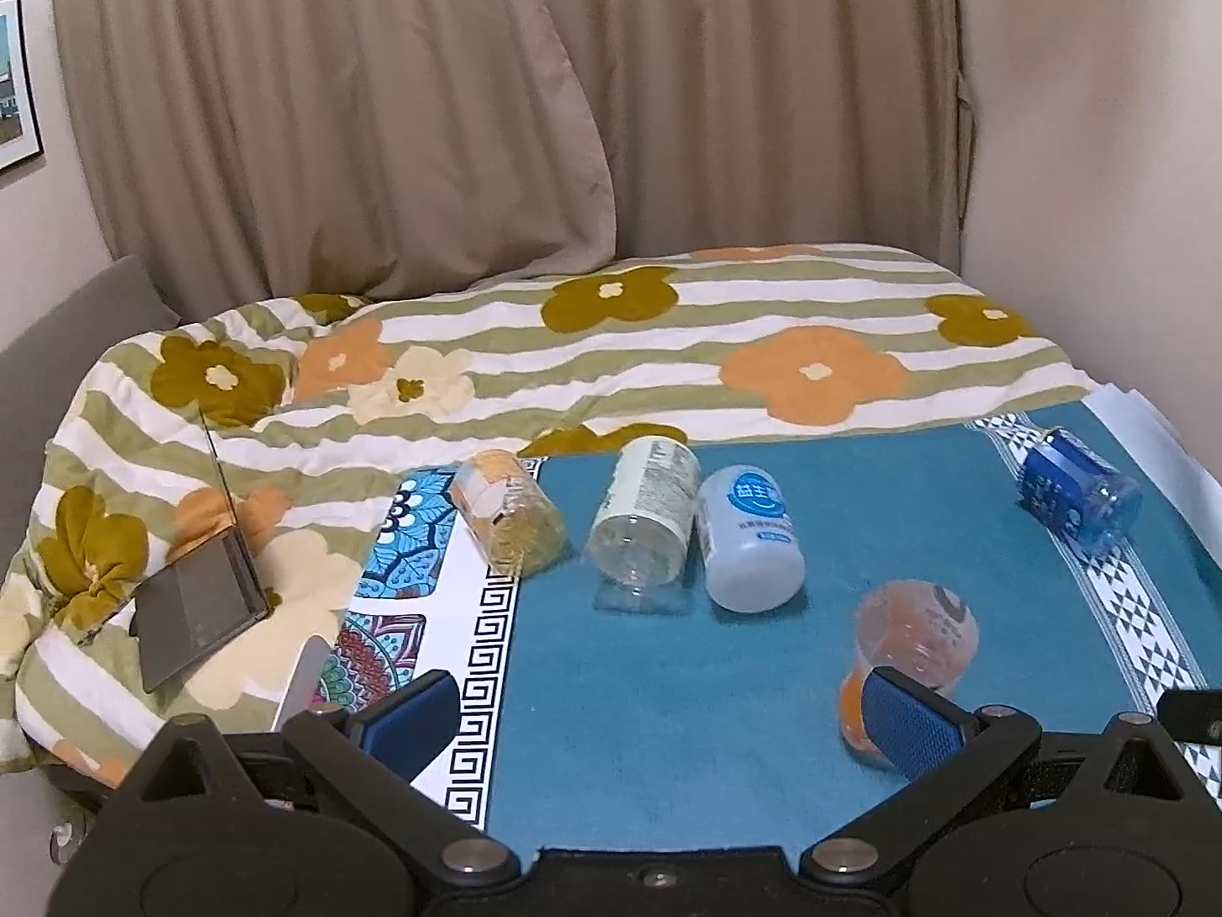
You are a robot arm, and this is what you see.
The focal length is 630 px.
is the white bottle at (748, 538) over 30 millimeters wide yes
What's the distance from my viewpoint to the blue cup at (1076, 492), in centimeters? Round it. Close to 37 centimeters.
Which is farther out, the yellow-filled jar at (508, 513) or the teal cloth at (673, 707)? The yellow-filled jar is deeper.
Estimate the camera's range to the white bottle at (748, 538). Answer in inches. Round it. Maybe 14 inches.
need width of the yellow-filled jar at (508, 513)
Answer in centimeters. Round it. 6 centimeters wide.
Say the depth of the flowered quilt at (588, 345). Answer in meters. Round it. 1.05 meters from the camera.
